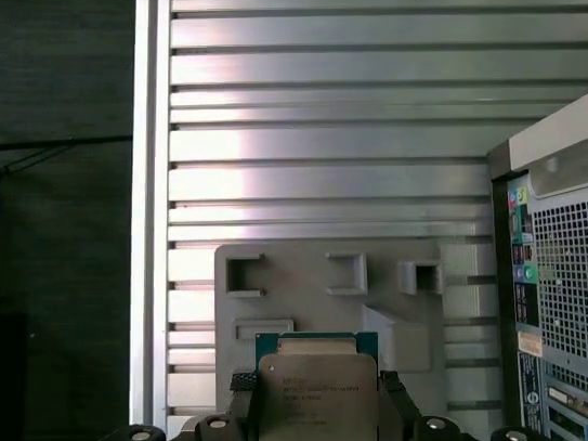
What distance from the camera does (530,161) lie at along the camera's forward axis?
34.5 centimetres

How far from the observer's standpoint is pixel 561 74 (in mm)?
440

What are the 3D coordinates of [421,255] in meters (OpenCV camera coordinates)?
(0.124, 0.034, 0.417)

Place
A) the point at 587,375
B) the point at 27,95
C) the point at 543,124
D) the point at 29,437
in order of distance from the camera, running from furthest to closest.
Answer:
the point at 27,95 > the point at 29,437 > the point at 543,124 > the point at 587,375

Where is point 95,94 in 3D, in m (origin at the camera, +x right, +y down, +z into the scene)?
(-0.614, -0.389, 1.320)

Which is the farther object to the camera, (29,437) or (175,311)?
(29,437)

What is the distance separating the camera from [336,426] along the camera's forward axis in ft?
0.49

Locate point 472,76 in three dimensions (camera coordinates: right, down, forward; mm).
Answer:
(183, -148, 440)

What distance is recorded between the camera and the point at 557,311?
1.099 feet

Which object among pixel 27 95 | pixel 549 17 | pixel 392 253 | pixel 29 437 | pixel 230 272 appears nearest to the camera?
pixel 230 272

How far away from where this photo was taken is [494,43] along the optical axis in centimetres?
44.5

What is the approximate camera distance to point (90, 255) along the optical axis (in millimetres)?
1256

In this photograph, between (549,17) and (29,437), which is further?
(29,437)

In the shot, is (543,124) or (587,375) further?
(543,124)

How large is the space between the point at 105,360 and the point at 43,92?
0.84 meters

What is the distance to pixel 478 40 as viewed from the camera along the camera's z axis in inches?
17.48

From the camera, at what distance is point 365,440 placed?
15.1cm

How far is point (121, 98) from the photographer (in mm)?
1319

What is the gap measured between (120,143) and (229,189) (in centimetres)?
99.7

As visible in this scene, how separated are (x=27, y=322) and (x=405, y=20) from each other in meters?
1.29

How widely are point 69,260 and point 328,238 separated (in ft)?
3.56

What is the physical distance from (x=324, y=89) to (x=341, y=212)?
128 millimetres

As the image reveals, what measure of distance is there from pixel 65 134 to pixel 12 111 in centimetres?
18.9
